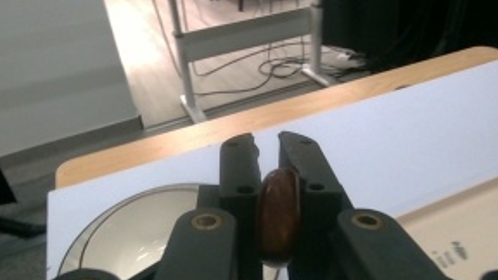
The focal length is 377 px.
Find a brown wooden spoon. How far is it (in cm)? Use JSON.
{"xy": [281, 215], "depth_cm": 8.5}
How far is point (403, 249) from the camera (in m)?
0.07
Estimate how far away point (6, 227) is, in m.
1.26
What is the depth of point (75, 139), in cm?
174.4
